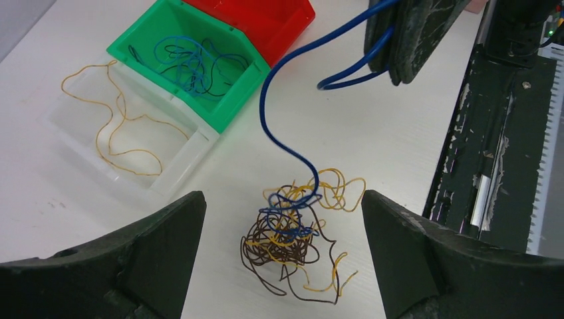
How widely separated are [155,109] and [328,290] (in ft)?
1.139

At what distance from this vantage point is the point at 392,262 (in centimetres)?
10.7

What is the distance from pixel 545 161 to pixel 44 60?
77.1cm

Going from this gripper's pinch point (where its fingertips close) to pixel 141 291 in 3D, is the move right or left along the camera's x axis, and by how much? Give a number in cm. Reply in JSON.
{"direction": "left", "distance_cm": 4.0}

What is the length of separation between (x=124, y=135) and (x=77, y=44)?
0.688 feet

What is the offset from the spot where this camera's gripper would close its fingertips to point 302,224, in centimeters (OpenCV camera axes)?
(2.2, 6.3, 21.6)

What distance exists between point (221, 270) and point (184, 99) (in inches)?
8.41

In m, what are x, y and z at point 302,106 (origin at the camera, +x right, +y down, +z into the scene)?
(0.023, -0.079, 0.423)

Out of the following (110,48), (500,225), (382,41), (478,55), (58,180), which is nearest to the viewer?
(382,41)

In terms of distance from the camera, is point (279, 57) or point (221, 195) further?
point (279, 57)

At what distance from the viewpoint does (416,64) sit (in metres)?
0.083

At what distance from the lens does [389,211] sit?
0.111 metres

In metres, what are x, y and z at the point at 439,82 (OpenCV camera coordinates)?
(0.227, -0.117, 0.425)

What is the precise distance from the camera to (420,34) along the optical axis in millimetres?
73

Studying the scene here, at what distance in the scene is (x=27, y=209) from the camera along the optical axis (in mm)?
393

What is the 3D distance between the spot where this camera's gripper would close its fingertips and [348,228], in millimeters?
238

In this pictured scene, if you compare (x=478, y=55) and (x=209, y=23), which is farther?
(x=478, y=55)

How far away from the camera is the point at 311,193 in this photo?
0.374 m

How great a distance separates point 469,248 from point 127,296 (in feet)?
0.302

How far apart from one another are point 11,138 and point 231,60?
353 millimetres

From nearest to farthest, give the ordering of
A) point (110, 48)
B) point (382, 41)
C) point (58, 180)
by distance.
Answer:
point (382, 41), point (110, 48), point (58, 180)

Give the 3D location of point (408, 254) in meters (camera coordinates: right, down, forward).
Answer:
(0.040, 0.031, 0.093)

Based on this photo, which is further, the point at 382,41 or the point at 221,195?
the point at 221,195

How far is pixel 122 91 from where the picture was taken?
0.418 m

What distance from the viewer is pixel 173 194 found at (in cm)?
37.0

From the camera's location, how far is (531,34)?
0.433m

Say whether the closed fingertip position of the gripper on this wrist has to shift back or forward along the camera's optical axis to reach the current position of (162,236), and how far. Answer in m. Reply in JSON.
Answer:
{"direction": "back", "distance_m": 0.052}
